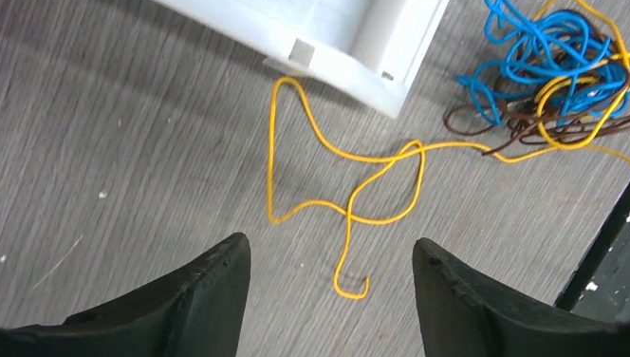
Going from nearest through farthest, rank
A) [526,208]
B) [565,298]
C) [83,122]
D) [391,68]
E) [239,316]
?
[239,316] < [391,68] < [83,122] < [526,208] < [565,298]

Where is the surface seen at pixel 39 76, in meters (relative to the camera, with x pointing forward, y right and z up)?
(0.187, -0.121, 0.045)

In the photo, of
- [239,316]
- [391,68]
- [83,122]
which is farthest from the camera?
[83,122]

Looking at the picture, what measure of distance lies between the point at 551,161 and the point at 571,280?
3.58 inches

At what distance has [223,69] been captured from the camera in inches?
7.86

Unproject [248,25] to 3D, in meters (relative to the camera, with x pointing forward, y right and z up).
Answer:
(0.125, -0.020, 0.046)

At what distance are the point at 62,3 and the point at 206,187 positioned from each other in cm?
10.0

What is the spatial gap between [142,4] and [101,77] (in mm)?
38

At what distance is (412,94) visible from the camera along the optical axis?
0.219 meters

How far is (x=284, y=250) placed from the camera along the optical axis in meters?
0.227

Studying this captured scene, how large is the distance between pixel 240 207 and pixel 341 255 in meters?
0.064

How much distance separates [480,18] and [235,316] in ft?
0.630

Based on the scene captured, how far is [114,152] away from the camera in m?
0.200

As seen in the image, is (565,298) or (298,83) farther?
(565,298)

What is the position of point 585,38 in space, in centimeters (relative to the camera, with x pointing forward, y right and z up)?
(17.7, 12.1, 6.2)

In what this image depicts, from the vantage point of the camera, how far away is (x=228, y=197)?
0.704 ft

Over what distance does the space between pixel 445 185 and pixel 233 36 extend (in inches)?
6.14

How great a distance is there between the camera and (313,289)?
0.775 feet

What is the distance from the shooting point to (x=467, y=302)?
8.5 centimetres

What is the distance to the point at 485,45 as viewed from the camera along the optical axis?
22.0cm

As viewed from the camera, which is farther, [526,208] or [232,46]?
[526,208]

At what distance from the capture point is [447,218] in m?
0.241

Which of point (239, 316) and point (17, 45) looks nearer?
point (239, 316)
